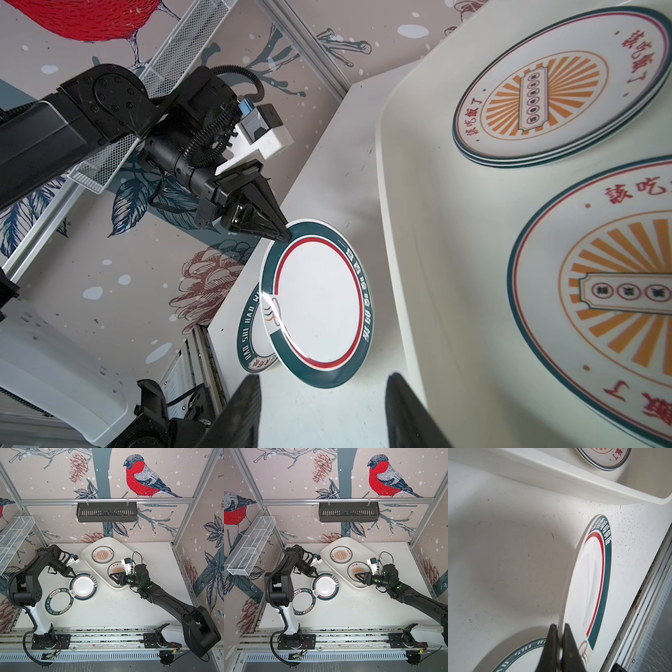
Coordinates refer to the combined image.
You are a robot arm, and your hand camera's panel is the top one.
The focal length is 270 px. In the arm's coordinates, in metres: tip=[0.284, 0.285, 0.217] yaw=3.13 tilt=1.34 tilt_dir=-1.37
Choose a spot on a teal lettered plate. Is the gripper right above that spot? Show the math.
Teal lettered plate: pixel (250, 332)
Spot straight below the gripper: (482, 447)
Error right in the image: about -0.349 m
Error up in the image: about 0.205 m
Image right, in the arm's axes = (cos(yaw), sin(yaw)) = (cos(3.13), sin(3.13)) = (-1.000, 0.012)
Image up, in the arm's axes = (-sin(yaw), cos(yaw)) = (-0.012, -1.000)
Move = error right * image right + error up * image up = -0.349 * (-1.000, 0.012) + 0.205 * (-0.012, -1.000) = (0.347, -0.209) m
New position = tip + move = (0.284, 0.285) + (0.347, -0.209) = (0.631, 0.076) m
Length of the move = sqrt(0.347^2 + (-0.209)^2) = 0.405 m
Lined up (within 0.02 m)? 0.405 >= 0.02, so no
